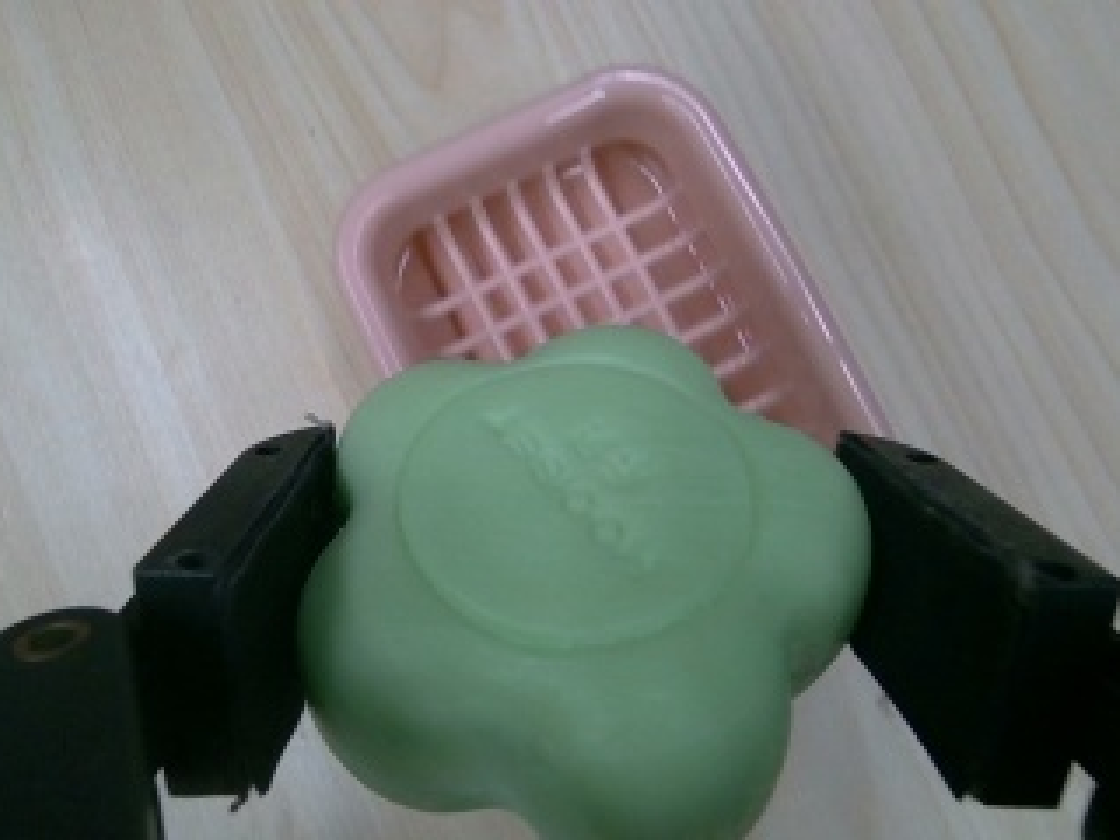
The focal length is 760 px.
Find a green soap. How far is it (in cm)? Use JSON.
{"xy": [586, 586], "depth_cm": 6.8}
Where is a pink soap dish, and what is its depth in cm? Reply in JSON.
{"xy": [582, 218], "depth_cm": 17.7}
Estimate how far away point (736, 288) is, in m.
0.162
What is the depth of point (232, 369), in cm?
18.3
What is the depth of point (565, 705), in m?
0.063
